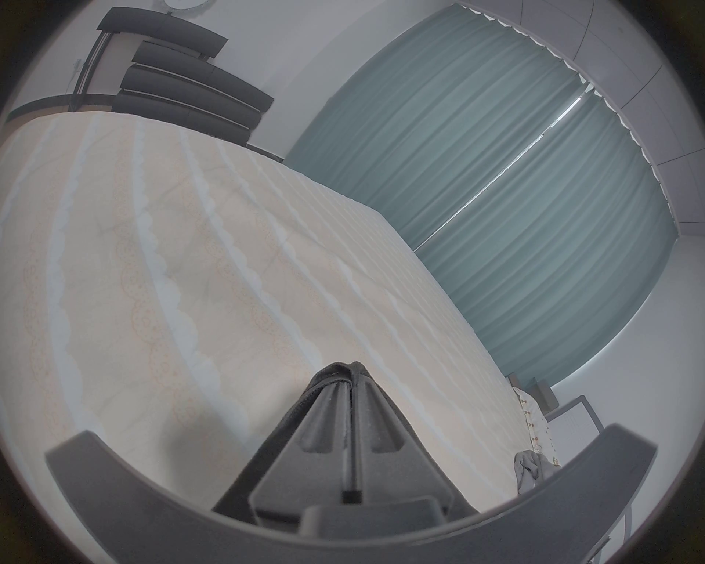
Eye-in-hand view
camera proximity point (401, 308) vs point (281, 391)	point (281, 391)
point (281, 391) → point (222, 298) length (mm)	81
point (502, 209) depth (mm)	1054
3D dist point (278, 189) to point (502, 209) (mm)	1429
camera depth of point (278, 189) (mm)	323
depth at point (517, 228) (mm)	1029
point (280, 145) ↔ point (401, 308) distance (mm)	2082
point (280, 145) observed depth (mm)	1617
